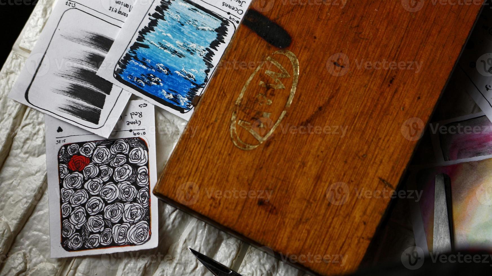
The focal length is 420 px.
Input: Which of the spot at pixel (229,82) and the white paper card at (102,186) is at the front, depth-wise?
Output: spot at pixel (229,82)
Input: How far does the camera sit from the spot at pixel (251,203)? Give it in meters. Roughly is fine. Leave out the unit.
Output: 0.20
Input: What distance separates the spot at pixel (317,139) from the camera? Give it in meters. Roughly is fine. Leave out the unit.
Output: 0.20
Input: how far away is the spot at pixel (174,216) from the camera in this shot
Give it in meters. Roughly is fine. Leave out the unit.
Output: 0.25
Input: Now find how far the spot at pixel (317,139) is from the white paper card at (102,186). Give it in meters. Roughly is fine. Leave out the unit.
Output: 0.13
